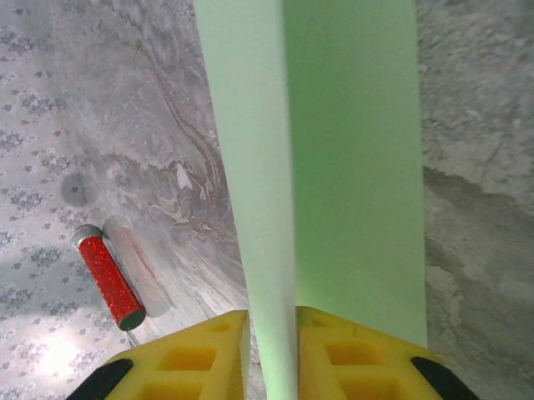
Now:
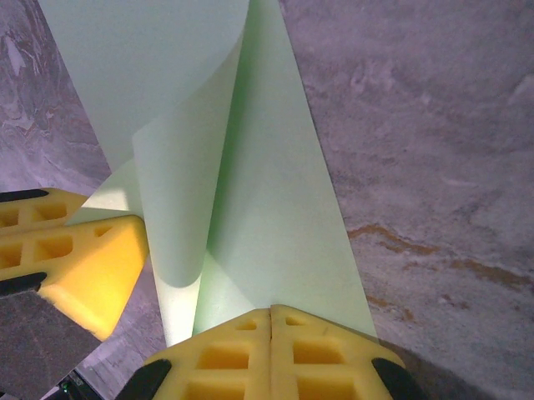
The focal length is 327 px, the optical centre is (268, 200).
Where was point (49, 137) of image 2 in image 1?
[201, 239]
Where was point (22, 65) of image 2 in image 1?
[189, 186]
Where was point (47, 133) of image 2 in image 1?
[199, 235]
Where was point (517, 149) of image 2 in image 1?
out of view
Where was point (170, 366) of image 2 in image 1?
on the gripper
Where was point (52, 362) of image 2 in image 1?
out of view
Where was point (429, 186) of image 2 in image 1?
out of view
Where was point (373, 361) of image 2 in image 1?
on the gripper
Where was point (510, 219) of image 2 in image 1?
out of view
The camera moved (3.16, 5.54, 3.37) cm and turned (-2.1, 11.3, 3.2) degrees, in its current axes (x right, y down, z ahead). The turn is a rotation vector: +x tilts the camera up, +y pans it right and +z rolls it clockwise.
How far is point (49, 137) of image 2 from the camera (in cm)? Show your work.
In image 1: (201, 239)
Lens distortion: small
Without the rotation = (201, 239) rotated by (2.1, -11.3, -3.2) degrees = (133, 235)
Disparity in y = 235 - 137 = 98 px
Pixels from centre = 235 - 200 = 35 px
Depth = (focal length * move down - pixels from centre * move ahead) / disparity = (327 * 5.54 - 35 * 3.37) / 98 = (1811.58 - 117.95) / 98 = 1693.63 / 98 = 17.3 cm
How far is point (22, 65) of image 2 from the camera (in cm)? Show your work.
In image 1: (189, 186)
Lens distortion: small
Without the rotation = (189, 186) rotated by (2.1, -11.3, -3.2) degrees = (115, 179)
Disparity in y = 179 - 65 = 114 px
Pixels from centre = 179 - 200 = -21 px
Depth = (focal length * move down - pixels from centre * move ahead) / disparity = (327 * 5.54 - (-21) * 3.37) / 114 = (1811.58 - (-70.77)) / 114 = 1882.35 / 114 = 16.5 cm
